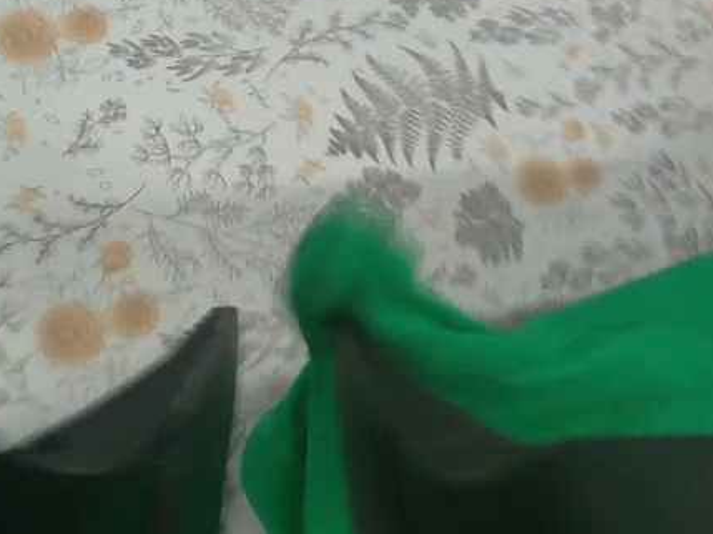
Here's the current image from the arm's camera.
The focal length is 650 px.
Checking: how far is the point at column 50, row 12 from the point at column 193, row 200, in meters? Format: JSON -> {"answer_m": 0.163}
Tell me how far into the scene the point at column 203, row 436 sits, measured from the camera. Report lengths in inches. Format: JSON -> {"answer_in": 3.7}
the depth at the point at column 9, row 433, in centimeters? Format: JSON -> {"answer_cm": 36.2}
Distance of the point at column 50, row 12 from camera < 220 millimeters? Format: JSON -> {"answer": false}
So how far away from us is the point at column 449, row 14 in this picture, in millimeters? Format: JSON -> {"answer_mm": 520}
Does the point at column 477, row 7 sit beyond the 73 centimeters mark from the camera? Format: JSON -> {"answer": false}
